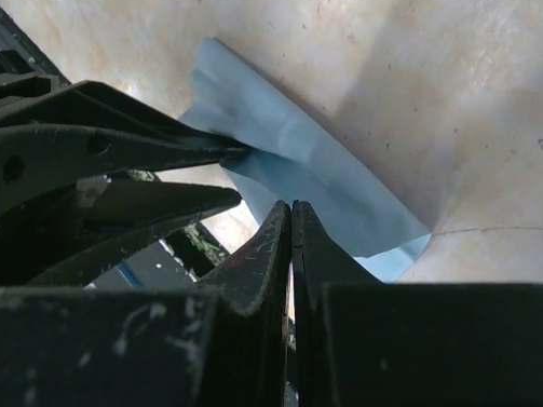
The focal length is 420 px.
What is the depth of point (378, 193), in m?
0.170
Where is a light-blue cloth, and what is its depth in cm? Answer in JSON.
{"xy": [299, 163], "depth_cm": 18.6}
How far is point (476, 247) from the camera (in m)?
0.157
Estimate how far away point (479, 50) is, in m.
0.138
